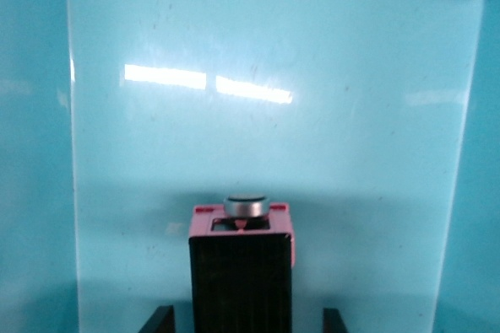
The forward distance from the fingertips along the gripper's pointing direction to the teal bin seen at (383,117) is 3 cm.
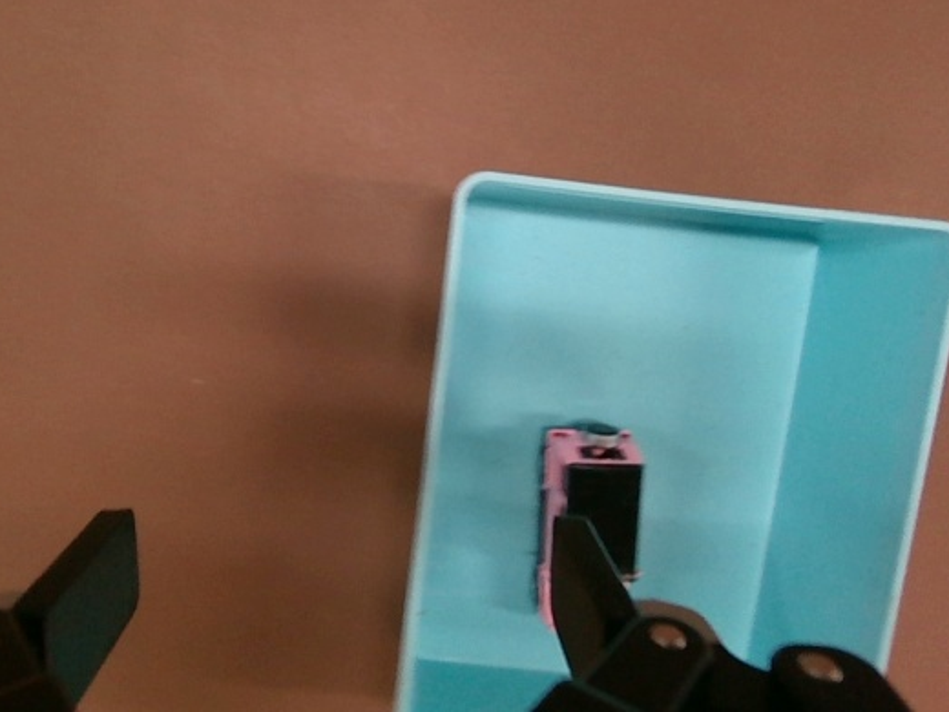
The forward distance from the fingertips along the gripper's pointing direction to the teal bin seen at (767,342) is 27 cm.
